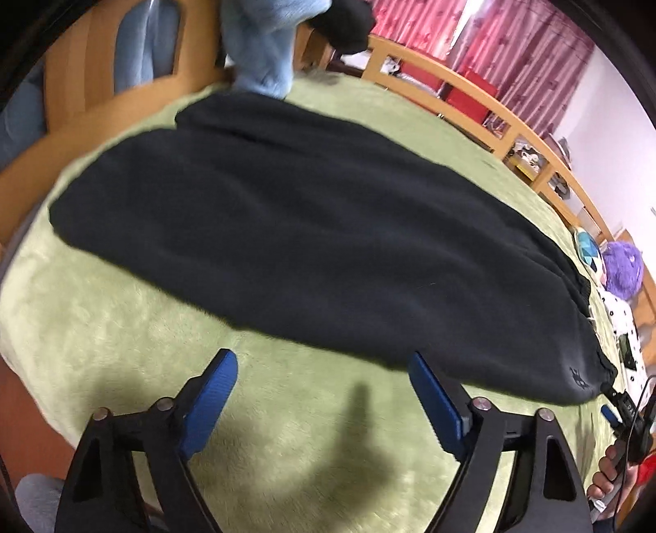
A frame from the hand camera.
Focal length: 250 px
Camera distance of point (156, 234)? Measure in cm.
Approximately 15.0 centimetres.
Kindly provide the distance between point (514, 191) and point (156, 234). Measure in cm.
~97.5 centimetres
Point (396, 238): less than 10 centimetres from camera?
No.
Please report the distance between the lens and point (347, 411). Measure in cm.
Point (347, 411) sits about 13.4 centimetres away.
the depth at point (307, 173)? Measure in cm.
It's 23.1 centimetres away.
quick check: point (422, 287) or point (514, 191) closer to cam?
Point (422, 287) is nearer.
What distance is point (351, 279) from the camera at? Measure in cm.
I'd estimate 17.7 centimetres.
